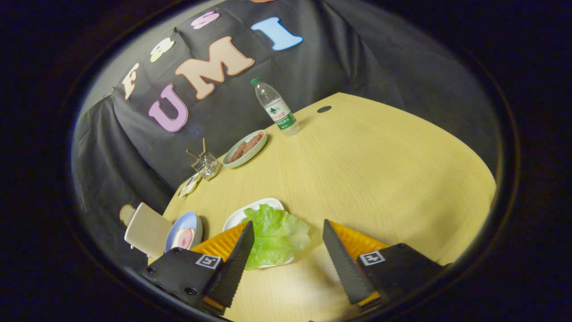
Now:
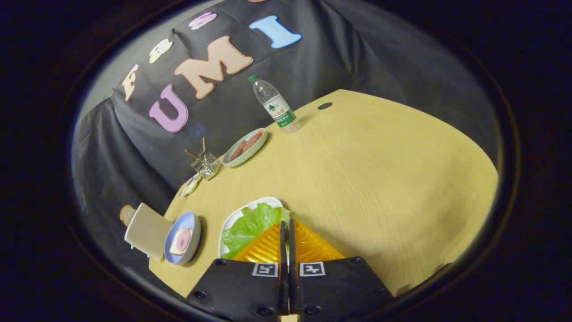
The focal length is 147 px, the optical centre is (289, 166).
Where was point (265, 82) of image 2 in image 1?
[266, 85]
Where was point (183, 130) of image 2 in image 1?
[183, 130]
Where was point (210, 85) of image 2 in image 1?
[210, 85]
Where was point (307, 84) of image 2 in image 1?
[307, 87]
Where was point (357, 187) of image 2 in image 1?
[355, 189]
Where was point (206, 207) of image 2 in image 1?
[207, 207]
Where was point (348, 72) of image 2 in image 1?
[347, 75]
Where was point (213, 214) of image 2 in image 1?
[214, 214]
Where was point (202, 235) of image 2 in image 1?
[204, 235]
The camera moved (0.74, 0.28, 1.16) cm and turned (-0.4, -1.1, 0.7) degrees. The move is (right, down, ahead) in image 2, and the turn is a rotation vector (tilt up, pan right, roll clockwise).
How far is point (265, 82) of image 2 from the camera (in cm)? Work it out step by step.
In image 1: (266, 85)
Lens distortion: too large to triangulate
Estimated depth ≈ 35.4 cm
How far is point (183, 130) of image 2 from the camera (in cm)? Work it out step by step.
In image 1: (183, 130)
Lens distortion: too large to triangulate
Estimated depth ≈ 72.1 cm
